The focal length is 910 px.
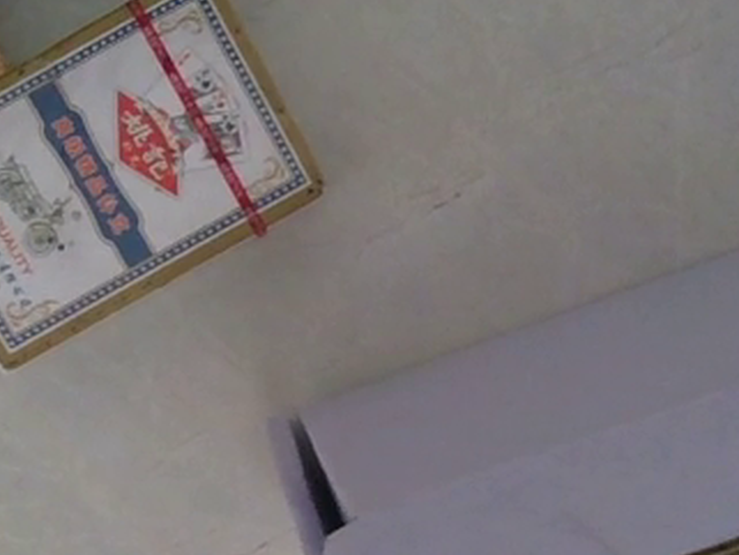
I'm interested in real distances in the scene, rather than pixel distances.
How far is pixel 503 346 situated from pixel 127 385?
9.7cm

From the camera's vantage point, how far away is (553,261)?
0.791 feet

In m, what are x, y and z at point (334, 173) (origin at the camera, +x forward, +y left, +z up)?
(0.234, 0.009, 0.026)

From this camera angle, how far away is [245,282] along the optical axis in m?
0.232

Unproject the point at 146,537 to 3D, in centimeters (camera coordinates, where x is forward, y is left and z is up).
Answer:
(23.0, 5.9, -6.8)

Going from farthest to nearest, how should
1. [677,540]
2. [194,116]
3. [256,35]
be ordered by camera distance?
[256,35] → [194,116] → [677,540]

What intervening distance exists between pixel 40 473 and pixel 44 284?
5.3cm

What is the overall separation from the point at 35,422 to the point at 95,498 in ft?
0.082

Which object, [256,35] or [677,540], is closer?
[677,540]

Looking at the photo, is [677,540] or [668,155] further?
[668,155]

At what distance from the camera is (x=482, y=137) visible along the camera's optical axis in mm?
238

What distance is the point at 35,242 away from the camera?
0.207 meters

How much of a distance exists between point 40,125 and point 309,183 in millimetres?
63

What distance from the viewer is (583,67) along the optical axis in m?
0.241

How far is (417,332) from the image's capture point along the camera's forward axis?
23.7 cm

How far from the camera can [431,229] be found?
237 mm

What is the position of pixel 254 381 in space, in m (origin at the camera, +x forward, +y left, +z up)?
(0.232, 0.030, -0.027)

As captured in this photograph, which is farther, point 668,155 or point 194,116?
point 668,155

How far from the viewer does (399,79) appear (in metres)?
0.235

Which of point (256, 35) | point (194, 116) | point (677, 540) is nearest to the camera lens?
point (677, 540)

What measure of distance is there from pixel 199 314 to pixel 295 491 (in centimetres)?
5.3

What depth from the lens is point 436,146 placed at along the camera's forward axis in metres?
0.237
